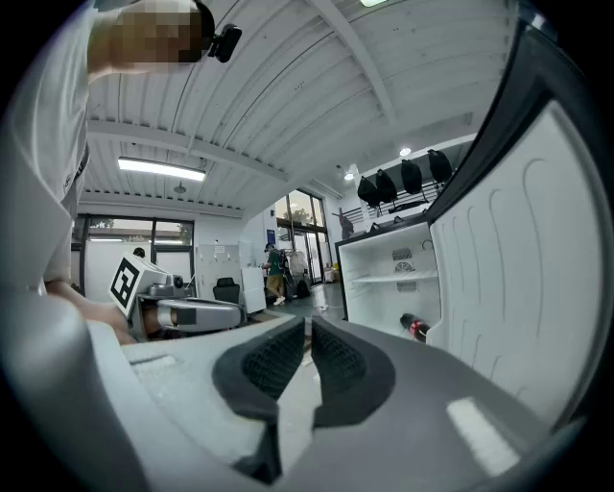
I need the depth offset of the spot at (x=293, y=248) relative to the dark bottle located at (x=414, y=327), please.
4.59 meters.
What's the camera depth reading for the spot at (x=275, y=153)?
2.05 meters.
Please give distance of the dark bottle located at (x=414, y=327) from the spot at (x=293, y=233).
4.78 meters.
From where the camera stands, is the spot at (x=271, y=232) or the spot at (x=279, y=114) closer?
The spot at (x=279, y=114).
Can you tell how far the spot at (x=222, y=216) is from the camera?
3.38 meters.
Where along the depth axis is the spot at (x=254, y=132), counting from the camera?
1.57 meters.
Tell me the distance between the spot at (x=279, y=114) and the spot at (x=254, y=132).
0.41 meters.
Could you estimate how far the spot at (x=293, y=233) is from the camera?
5.06 meters.
